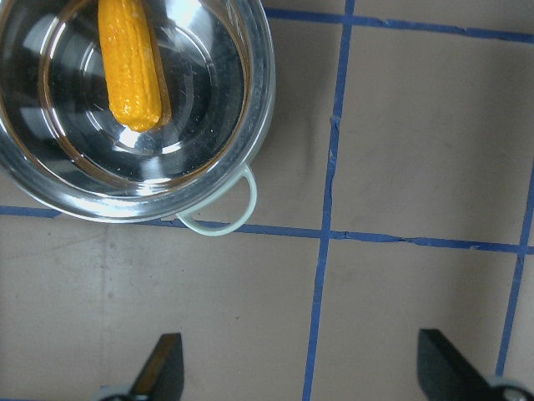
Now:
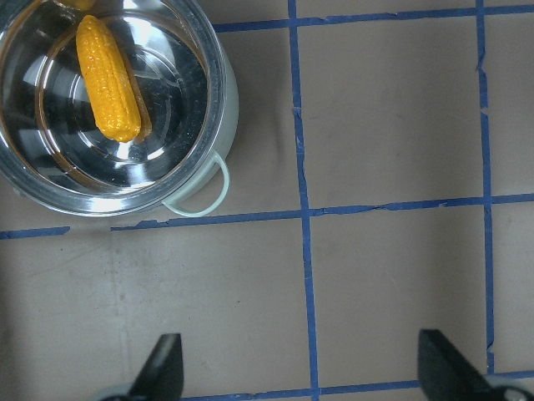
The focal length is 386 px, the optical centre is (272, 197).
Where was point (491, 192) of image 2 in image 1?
[528, 241]
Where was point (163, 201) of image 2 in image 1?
[177, 214]
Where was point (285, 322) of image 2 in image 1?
[284, 346]
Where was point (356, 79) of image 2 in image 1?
[407, 96]
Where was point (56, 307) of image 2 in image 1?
[36, 296]
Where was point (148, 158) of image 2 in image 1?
[163, 151]
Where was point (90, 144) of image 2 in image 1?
[99, 127]
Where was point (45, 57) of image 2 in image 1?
[56, 18]
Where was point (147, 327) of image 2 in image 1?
[133, 331]
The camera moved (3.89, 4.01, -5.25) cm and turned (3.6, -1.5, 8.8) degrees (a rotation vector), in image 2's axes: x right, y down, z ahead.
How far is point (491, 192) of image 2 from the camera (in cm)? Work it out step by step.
Match in image 1: (528, 241)
Lens distortion: small
Corrected for the turn = (528, 241) rotated by (-3.6, 1.5, -8.8) degrees = (550, 225)
Shift in x = 550 − 491 = 59 px
Pixels from centre = 550 − 272 = 278 px
Depth = (focal length × move right − pixels from centre × move ahead) ÷ shift = (386 × 3.89 − 278 × (-5.25)) ÷ 59 = (1501.54 − (-1459.5)) ÷ 59 = 2961.04 ÷ 59 = 50.2 cm
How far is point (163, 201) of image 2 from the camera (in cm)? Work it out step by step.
Match in image 1: (177, 214)
Lens distortion: small
Corrected for the turn = (177, 214) rotated by (-3.6, 1.5, -8.8) degrees = (193, 252)
Shift in y = 252 − 201 = 51 px
Pixels from centre = 252 − 197 = 55 px
Depth = (focal length × move down − pixels from centre × move ahead) ÷ shift = (386 × 4.01 − 55 × (-5.25)) ÷ 51 = (1547.86 − (-288.75)) ÷ 51 = 1836.61 ÷ 51 = 36.0 cm
